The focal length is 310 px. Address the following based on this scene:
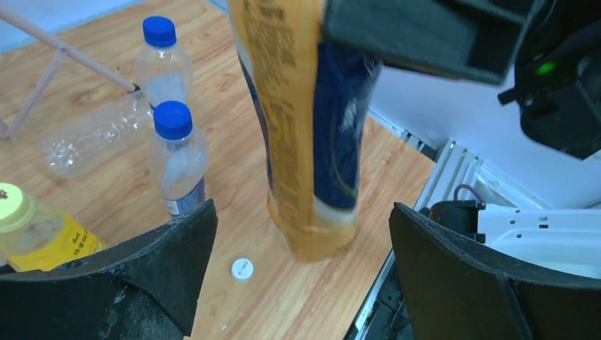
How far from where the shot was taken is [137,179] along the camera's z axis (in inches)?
17.87

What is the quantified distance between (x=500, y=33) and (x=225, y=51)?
61.4 centimetres

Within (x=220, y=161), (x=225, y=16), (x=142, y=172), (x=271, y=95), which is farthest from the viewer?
(x=225, y=16)

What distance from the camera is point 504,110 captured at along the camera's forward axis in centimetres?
58.6

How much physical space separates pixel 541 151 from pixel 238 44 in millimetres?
684

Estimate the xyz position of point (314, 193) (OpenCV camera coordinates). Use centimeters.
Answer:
(0.4, 1.0, 15.3)

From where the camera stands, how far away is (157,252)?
87 millimetres

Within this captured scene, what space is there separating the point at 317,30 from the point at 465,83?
0.603 metres

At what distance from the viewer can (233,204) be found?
1.557 feet

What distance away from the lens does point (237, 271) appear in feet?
1.367

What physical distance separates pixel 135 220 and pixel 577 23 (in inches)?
19.55

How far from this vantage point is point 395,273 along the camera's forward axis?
0.482m

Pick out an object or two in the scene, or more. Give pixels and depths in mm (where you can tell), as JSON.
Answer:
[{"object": "capless clear bottle", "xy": [92, 134]}, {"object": "yellow bottle", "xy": [35, 227], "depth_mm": 220}]

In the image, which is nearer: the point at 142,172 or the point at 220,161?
the point at 142,172

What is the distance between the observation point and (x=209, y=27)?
0.667m

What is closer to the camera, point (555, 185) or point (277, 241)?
point (277, 241)

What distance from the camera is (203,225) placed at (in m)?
0.128

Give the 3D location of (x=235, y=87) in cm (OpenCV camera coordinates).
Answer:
(-13.7, -16.7, 59.8)
